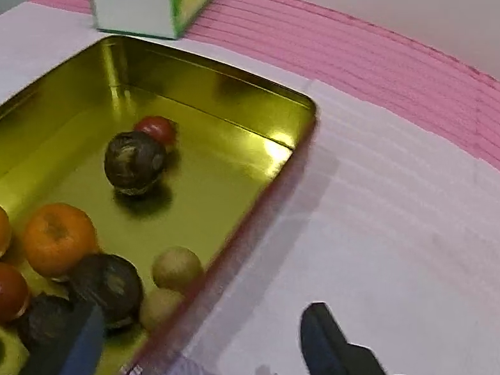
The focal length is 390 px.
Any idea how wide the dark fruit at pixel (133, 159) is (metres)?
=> 0.036 metres
